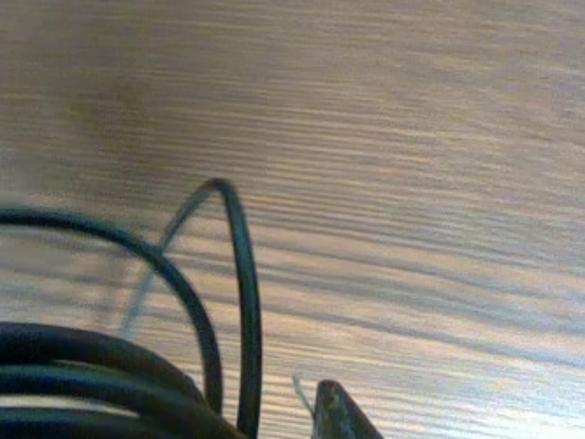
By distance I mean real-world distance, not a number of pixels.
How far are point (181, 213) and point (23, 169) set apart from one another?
0.061 metres

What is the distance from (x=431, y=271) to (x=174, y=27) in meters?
0.123

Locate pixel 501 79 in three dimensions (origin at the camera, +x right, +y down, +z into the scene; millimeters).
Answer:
(69, -47, 191)

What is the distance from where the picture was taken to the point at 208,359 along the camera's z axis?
19.1 cm

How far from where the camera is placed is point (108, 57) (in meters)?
0.201

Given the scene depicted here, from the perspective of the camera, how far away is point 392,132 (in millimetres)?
192

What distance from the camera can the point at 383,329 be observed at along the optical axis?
18.8cm

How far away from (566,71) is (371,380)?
120 millimetres

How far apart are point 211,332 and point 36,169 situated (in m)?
0.086

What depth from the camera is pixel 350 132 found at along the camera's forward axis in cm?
19.3

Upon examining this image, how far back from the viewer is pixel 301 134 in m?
0.194

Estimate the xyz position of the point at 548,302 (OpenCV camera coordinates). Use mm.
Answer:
(81, 26, 185)

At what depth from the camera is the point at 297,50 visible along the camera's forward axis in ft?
0.645

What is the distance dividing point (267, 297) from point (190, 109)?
70 mm

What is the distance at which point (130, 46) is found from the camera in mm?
201

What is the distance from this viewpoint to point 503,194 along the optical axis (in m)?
0.189

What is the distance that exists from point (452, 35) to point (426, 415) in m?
0.125

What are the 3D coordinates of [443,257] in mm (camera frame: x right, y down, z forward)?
(49, 12, 188)
